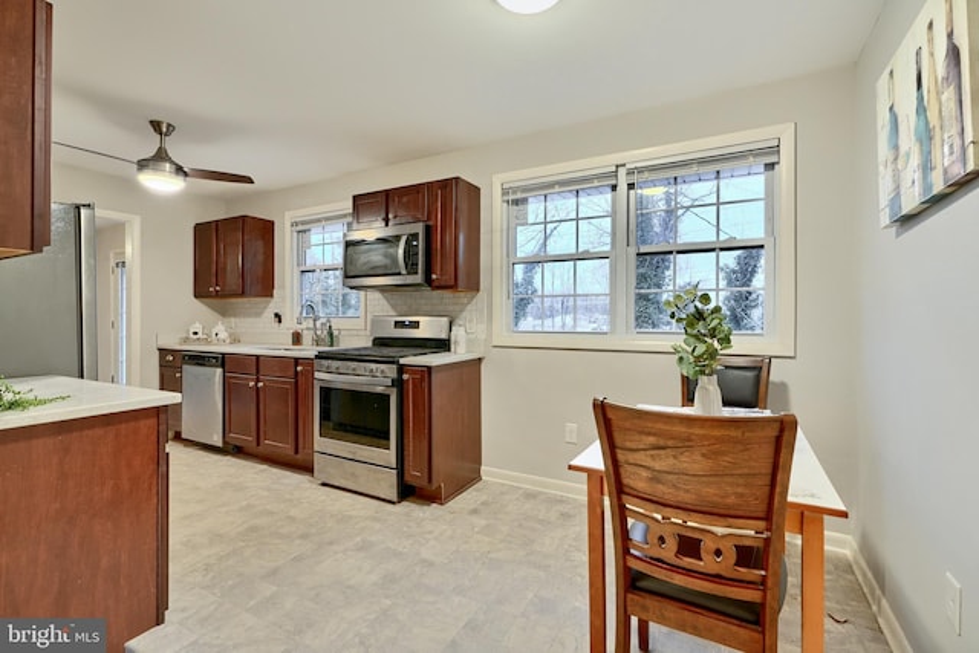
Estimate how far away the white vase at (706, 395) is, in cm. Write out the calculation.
Endpoints: (707, 375), (707, 415)
Actual size ≈ 13.7 cm
Size in the image = 415 − 375 = 40 px
Focal length ≈ 450 px
Depth = focal length × actual size ÷ size in the image = 450 × 13.7 ÷ 40 = 154.1 cm
